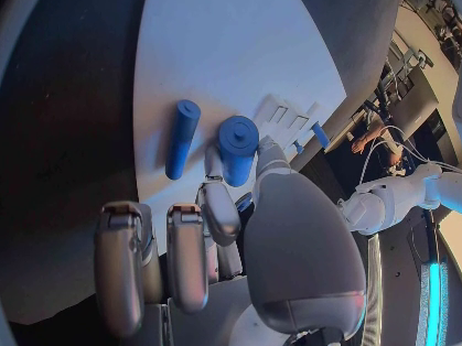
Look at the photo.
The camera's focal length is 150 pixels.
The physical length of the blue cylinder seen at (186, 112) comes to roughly 5 centimetres.
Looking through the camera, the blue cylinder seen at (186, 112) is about 7 centimetres away.
